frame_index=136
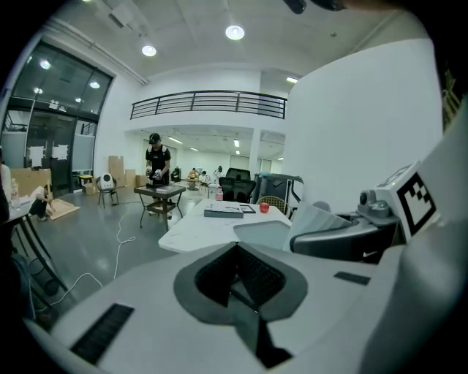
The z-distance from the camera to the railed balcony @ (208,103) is 10 ft.
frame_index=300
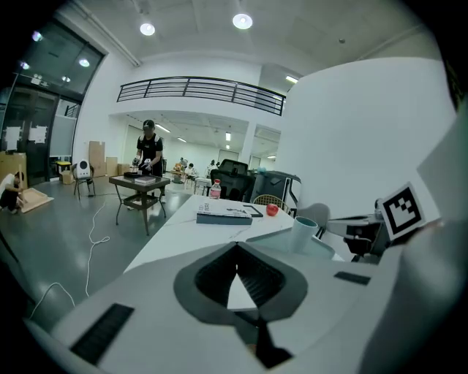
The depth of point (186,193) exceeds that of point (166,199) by 3 ft.
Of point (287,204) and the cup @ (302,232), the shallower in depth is the cup @ (302,232).
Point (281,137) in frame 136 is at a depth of 11 ft.
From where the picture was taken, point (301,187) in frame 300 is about 6 ft away.
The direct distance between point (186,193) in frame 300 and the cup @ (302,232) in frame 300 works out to 12 ft.
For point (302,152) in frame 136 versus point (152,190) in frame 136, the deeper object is point (302,152) in frame 136.
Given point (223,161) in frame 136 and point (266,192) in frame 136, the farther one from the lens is point (223,161) in frame 136.
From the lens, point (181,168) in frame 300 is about 15 ft away.
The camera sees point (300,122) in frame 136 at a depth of 7 ft.
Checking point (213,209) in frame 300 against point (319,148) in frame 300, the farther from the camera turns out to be point (319,148) in frame 300.
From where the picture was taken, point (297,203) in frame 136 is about 5 ft away.
